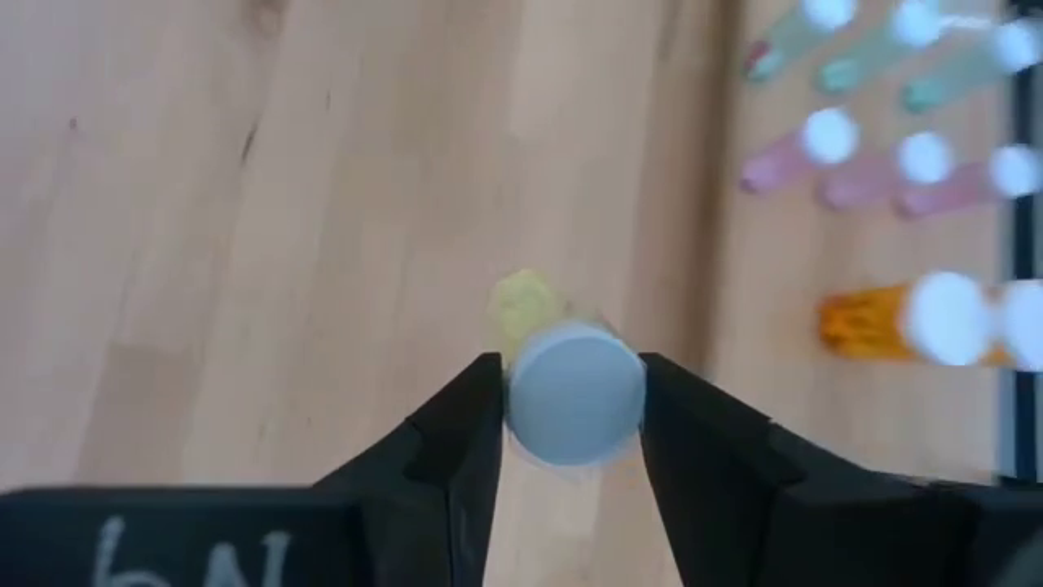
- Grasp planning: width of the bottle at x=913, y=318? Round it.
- 4 cm
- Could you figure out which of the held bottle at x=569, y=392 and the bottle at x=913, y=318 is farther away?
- The bottle
